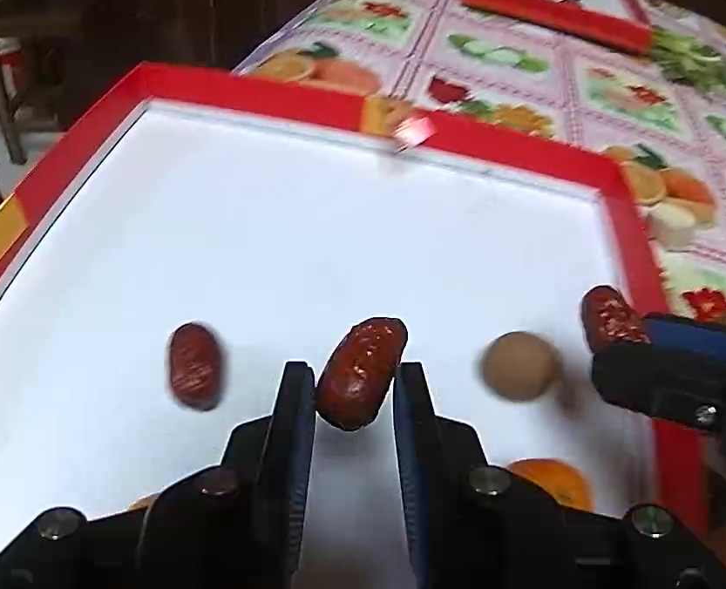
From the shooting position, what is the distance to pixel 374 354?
0.123 m

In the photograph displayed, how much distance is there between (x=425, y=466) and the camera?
0.283 ft

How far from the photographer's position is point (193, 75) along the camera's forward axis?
250 millimetres

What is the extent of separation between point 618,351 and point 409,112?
0.525 ft

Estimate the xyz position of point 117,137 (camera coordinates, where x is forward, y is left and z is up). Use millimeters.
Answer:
(239, 122, 76)

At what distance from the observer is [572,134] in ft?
1.071

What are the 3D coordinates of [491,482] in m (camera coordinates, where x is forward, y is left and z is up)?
(0.081, -0.020, -0.030)

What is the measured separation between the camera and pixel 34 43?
122.5cm

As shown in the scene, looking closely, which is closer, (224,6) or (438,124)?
(438,124)

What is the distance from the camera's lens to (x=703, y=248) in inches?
10.59

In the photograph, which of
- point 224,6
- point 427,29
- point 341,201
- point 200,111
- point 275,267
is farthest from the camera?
point 224,6

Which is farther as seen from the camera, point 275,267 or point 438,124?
point 438,124

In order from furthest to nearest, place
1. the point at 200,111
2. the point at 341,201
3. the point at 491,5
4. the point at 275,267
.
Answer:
the point at 491,5
the point at 200,111
the point at 341,201
the point at 275,267

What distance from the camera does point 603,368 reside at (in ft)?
0.438

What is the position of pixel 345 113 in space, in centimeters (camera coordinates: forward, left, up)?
(25.4, 0.8, 8.8)

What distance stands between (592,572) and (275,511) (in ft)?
0.162

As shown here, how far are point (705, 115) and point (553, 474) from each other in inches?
16.04

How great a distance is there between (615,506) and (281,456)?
12.6cm

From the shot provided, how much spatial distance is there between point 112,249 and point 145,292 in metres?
0.028

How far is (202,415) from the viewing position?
16.2 cm

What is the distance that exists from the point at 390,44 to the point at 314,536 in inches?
13.28

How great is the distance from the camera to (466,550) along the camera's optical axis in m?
0.073

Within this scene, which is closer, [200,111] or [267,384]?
[267,384]
